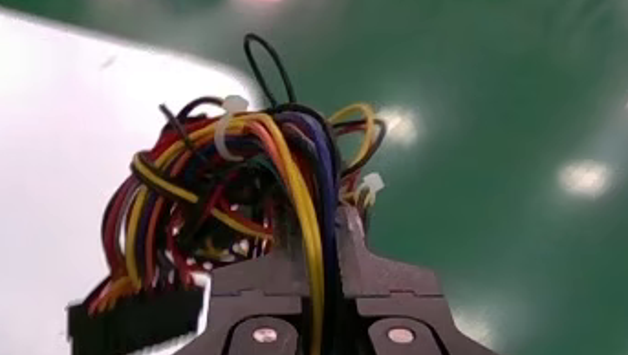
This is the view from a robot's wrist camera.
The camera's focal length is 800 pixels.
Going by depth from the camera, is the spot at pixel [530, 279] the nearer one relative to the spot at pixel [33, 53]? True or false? False.
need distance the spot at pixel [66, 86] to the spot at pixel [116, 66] Roughly 7.6cm in a straight line.
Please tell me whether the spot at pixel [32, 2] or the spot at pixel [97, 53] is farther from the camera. The spot at pixel [32, 2] is further away.
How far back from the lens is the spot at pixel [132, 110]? I'd say 86.2cm.
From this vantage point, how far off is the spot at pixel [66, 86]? Around 84.6cm.
